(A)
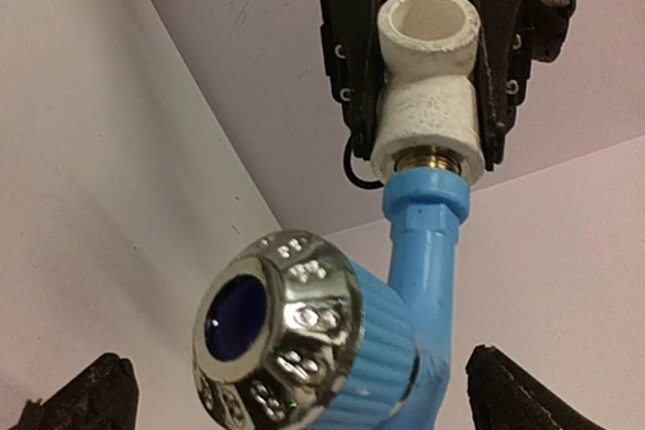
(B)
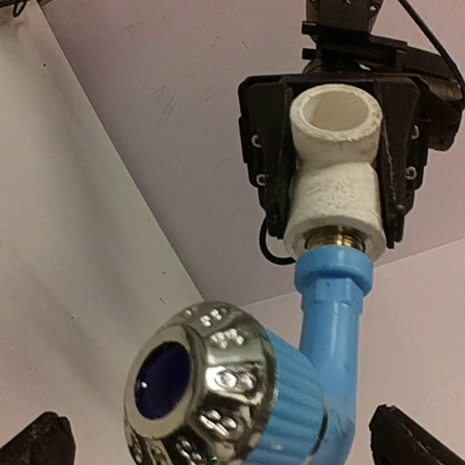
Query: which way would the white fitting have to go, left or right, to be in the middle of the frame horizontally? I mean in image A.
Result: left
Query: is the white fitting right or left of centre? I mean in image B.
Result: right
